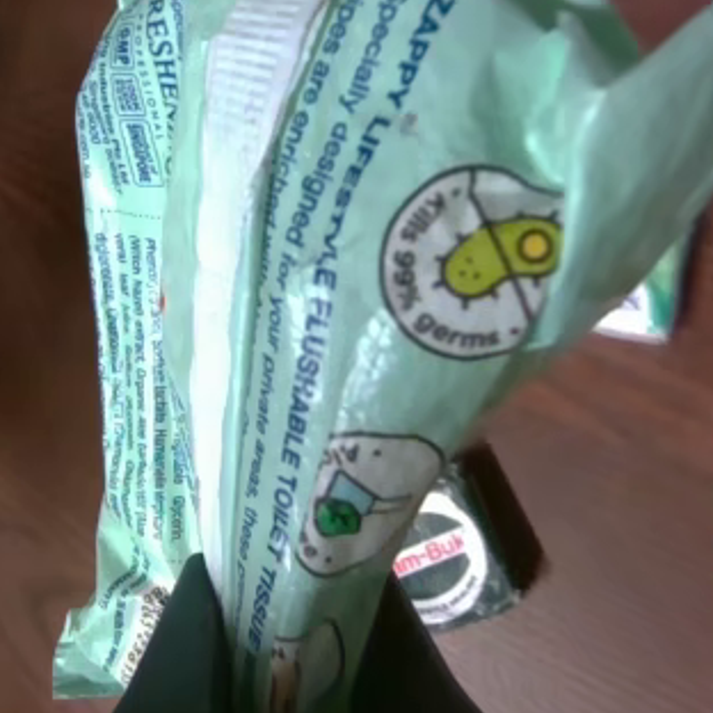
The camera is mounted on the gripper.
To grasp the round label near (x=471, y=241), the gripper must open about 1.4 cm.
The round label near (x=471, y=241) sits 6.0 cm from the camera.
In this image, the depth of the green packet near (x=401, y=161) is roughly 6.1 cm.
